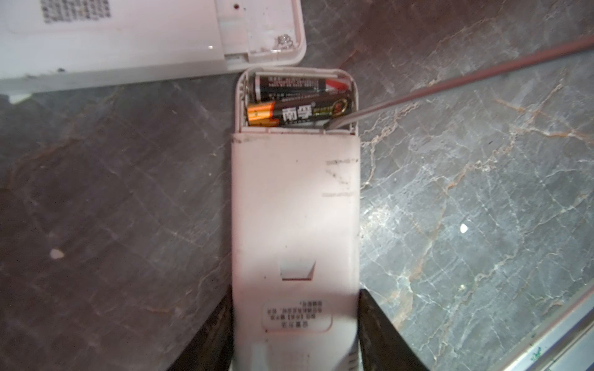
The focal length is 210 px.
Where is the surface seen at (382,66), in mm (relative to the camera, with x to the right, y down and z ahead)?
(45, -56, 108)

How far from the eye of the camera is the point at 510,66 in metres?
0.119

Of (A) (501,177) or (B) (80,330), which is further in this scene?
(A) (501,177)

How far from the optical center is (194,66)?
85mm

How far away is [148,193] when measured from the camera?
0.303 feet

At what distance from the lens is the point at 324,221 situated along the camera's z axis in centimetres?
8.5

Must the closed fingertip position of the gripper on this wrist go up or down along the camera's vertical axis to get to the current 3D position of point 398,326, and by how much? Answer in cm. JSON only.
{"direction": "down", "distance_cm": 2.1}

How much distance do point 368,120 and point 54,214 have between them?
146 mm

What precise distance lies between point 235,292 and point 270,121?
67 millimetres

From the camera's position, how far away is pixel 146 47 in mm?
76

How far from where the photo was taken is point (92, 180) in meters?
0.089

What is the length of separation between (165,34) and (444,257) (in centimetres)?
16.3

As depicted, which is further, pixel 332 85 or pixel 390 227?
pixel 390 227

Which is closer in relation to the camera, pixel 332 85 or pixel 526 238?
pixel 332 85

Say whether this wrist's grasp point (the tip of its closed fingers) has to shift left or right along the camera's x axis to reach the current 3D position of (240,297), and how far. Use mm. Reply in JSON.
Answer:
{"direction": "left", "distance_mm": 21}

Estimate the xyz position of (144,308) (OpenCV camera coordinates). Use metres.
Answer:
(-0.067, 0.052, 0.093)

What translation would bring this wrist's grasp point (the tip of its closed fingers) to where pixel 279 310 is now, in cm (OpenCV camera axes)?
(-0.5, -0.4, -1.1)

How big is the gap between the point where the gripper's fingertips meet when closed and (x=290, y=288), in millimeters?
16

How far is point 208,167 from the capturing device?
0.096 m

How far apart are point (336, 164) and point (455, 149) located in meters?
0.078

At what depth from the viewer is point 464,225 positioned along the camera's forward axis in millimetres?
117

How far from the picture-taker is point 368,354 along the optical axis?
0.078 m

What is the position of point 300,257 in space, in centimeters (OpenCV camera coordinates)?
(0.2, 2.7, 8.4)

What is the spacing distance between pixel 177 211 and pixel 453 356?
164 mm

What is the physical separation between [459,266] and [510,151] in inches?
2.70
